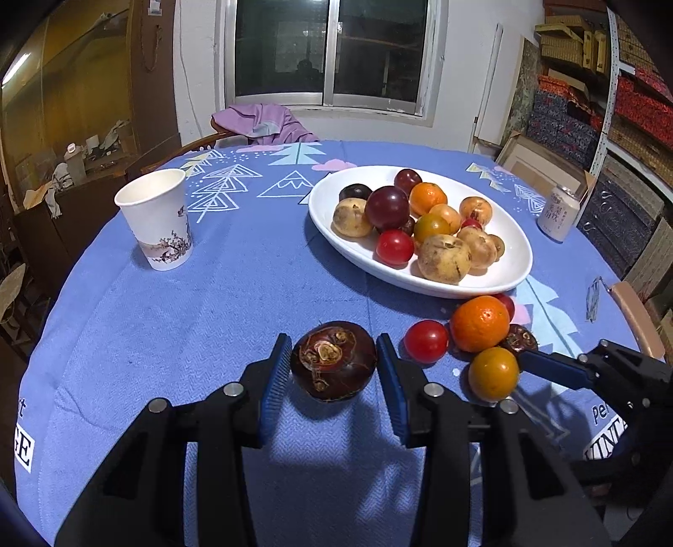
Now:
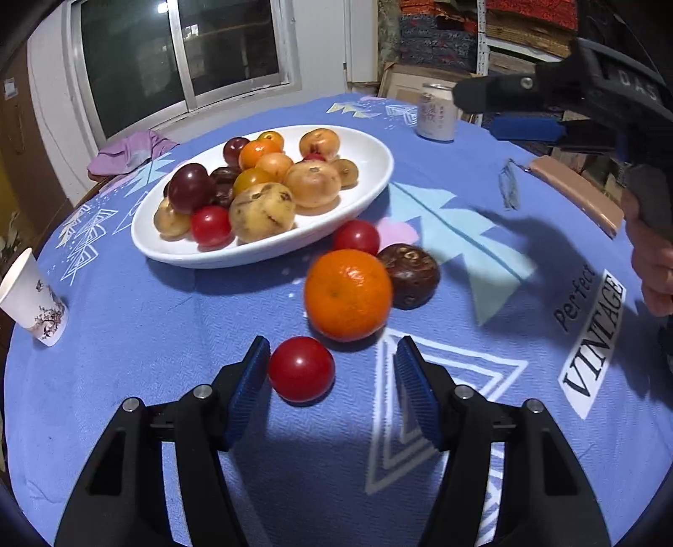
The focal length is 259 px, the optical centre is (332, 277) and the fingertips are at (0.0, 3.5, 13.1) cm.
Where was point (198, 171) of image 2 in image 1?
[401, 197]
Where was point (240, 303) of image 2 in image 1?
[406, 321]
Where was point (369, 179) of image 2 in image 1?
[513, 263]
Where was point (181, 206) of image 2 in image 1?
[377, 218]
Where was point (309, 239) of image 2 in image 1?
[466, 295]
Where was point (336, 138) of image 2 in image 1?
[490, 211]
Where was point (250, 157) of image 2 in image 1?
[423, 197]
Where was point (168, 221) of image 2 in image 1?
[354, 223]
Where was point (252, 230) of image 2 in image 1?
[440, 271]
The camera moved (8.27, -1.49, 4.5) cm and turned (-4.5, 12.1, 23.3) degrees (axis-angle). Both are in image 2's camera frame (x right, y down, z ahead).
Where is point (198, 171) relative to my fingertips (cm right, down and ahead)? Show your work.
Same point in image 1: (401, 197)
Lens distortion: too large to triangulate
Depth ≈ 16.5 cm
Right of the camera ≈ -10.1 cm
Down from the camera ≈ -8.0 cm
Offset = (right, down, depth) − fingertips = (-10.1, -8.0, 16.5) − (0.0, 3.5, 13.1) = (-10.1, -11.5, 3.4) cm
Would closing now pinch that exact spot? no
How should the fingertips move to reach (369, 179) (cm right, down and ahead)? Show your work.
Same point in image 1: (513, 263)
Lens distortion: too large to triangulate
Depth ≈ 22.2 cm
Right of the camera ≈ 3.4 cm
Down from the camera ≈ -9.0 cm
Offset = (right, down, depth) − fingertips = (3.4, -9.0, 22.2) − (0.0, 3.5, 13.1) = (3.4, -12.5, 9.1) cm
Would closing now pinch that exact spot? no
